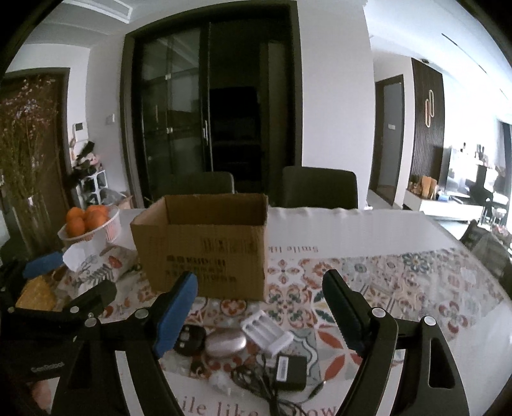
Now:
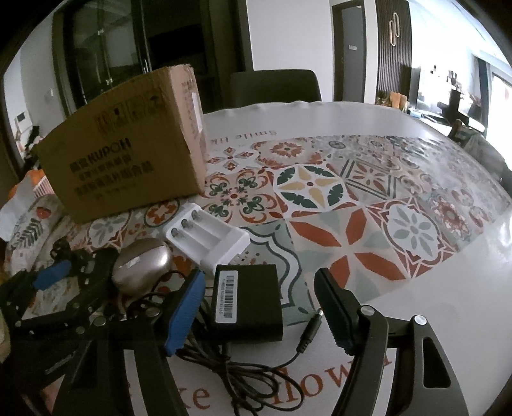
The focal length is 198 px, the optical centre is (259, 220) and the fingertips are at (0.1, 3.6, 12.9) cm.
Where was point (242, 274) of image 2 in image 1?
[290, 359]
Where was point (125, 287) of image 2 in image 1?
[213, 354]
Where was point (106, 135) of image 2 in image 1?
[207, 252]
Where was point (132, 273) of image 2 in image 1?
[223, 348]
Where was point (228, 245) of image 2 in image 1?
[281, 341]
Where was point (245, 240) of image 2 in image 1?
[291, 339]
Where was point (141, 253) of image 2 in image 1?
[231, 338]
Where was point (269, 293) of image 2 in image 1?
[302, 370]
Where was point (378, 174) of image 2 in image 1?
[383, 297]
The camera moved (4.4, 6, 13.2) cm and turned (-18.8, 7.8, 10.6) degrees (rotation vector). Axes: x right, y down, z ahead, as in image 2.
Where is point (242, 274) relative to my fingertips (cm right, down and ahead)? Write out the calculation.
Same point in image 1: (290, 359)
Lens distortion: too large to triangulate
Depth by eye ≈ 12.2 cm
Right of the camera = (x − centre x) × depth ÷ focal length = (242 − 259) × 12.2 ÷ 198 = -1.0 cm
Down from the camera = (y − centre y) × depth ÷ focal length = (274 − 220) × 12.2 ÷ 198 = 3.3 cm
From the fingertips = (right, down, depth) − fingertips = (-1.0, 3.3, 12.2) − (0.1, 3.6, 12.9) = (-1.1, -0.3, -0.7) cm
Is that point where the fingertips would close? yes
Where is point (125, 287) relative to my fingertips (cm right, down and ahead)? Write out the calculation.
Same point in image 1: (213, 354)
Lens distortion: too large to triangulate
Depth by eye ≈ 12.7 cm
Right of the camera ≈ -10.9 cm
Down from the camera ≈ 5.5 cm
From the fingertips = (right, down, depth) − fingertips = (-10.9, 5.5, 12.7) − (0.1, 3.6, 12.9) = (-11.0, 1.9, -0.2) cm
Is that point where the fingertips would close? no
